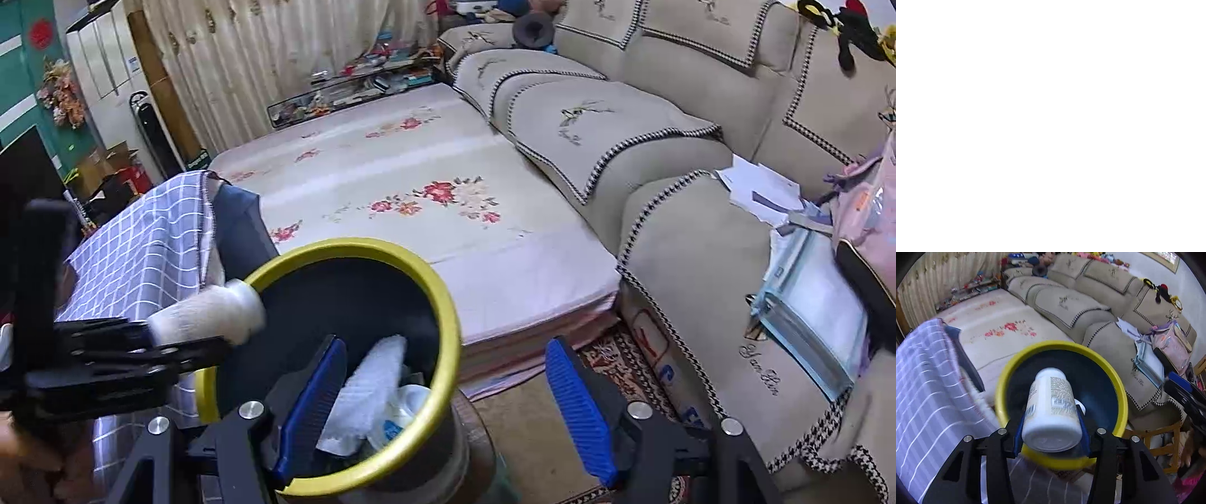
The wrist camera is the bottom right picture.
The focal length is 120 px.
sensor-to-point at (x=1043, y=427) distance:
79 millimeters
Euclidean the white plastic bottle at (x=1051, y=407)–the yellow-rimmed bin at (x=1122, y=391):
190 millimeters
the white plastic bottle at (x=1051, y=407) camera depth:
89 millimeters
